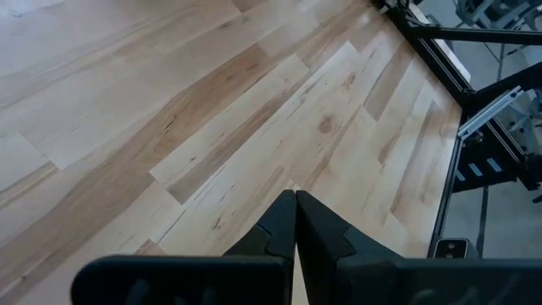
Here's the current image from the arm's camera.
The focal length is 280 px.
How far is point [273, 51] from me, looking through this camera? Tell me briefly.
Around 0.393 m.
Give the depth of point [156, 174] relative to the camera. Answer in a sentence.
It's 0.256 m away.
Camera-to-point [36, 93] range? Tell me briefly.
Estimated at 0.228 m.
From where this photo was taken, how far away is point [370, 196]? Answer in a sentence.
That's 0.394 m.
Let me check the distance from point [451, 90] to point [196, 225]. Tell me briefly.
About 0.677 m apart.
